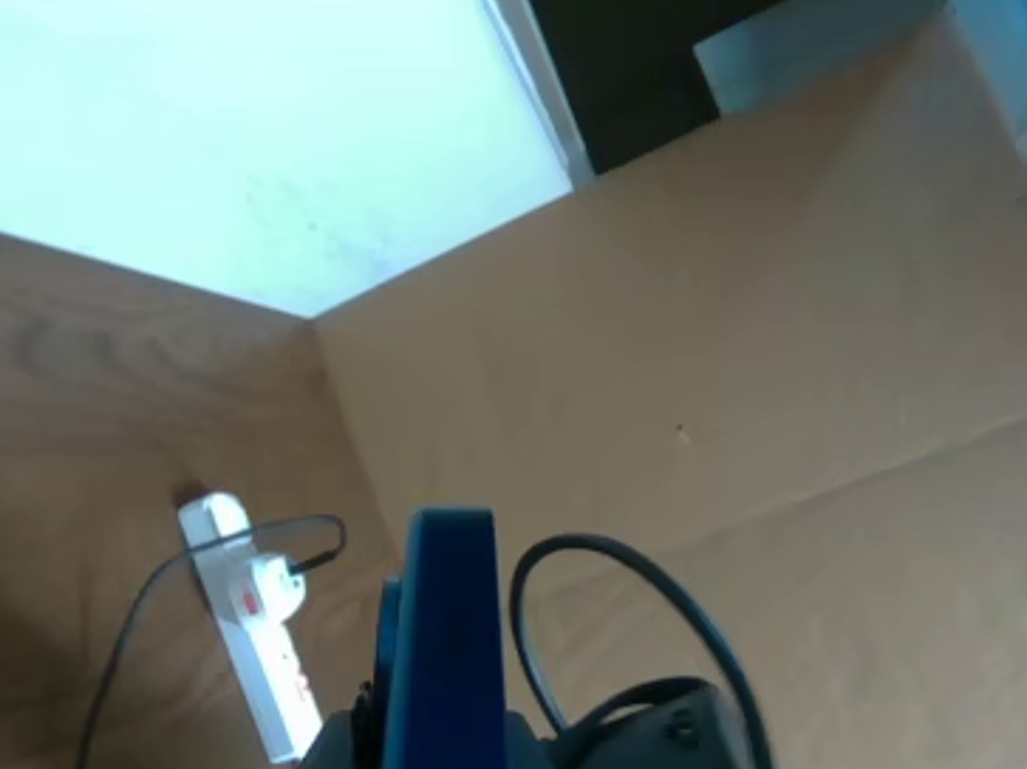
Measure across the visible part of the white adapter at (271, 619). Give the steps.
Actual span: about 5.9 cm
Edge pixels: (225, 638), (298, 609)
Span in the image = sqrt((298 - 225)^2 + (638 - 609)^2) = 79 px
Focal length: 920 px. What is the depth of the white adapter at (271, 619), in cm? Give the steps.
Depth = focal length * actual span / span in the image = 920 * 5.9 / 79 = 68.7 cm
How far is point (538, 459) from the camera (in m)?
1.044
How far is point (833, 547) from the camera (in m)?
0.938
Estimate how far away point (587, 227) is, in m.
1.020
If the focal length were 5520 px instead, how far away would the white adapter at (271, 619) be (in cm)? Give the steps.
Depth = focal length * actual span / span in the image = 5520 * 5.9 / 79 = 412.3 cm
